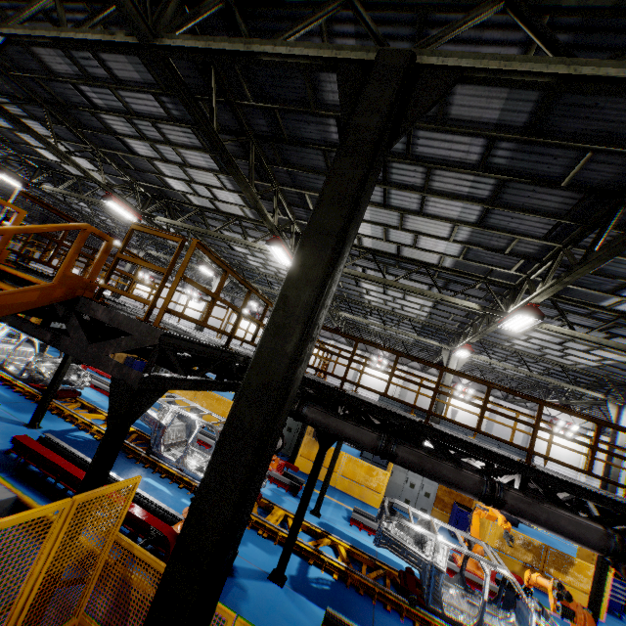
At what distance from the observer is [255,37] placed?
5227 mm

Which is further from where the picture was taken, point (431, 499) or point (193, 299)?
point (193, 299)

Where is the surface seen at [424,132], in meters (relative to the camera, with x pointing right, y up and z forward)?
(2.05, 3.34, 5.79)

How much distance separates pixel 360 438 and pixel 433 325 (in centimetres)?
1251

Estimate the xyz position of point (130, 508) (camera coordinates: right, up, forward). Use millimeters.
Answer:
(-3615, -3867, 6203)

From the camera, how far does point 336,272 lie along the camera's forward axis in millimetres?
3127

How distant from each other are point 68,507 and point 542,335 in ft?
51.7

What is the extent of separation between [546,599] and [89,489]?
1495 cm

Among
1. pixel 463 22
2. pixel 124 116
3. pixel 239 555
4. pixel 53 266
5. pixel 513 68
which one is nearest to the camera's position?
pixel 513 68

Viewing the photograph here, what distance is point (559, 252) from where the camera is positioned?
7.32 m

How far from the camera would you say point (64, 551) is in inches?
136

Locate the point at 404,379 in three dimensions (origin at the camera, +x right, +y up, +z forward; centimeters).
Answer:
(208, -150, 713)

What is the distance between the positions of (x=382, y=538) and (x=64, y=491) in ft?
23.8

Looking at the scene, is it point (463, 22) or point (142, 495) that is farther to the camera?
point (142, 495)

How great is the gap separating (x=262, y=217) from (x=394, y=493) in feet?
43.3

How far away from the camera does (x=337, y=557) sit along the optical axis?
27.7 ft

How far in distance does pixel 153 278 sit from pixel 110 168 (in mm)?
30573

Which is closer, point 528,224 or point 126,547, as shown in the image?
point 126,547

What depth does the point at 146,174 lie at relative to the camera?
40.8 feet

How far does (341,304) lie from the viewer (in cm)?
2141

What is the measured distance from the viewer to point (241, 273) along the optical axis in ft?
76.1

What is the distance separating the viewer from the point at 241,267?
2106cm

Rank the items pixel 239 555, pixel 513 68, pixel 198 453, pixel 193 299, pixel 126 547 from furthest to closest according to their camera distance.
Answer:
1. pixel 193 299
2. pixel 198 453
3. pixel 239 555
4. pixel 126 547
5. pixel 513 68
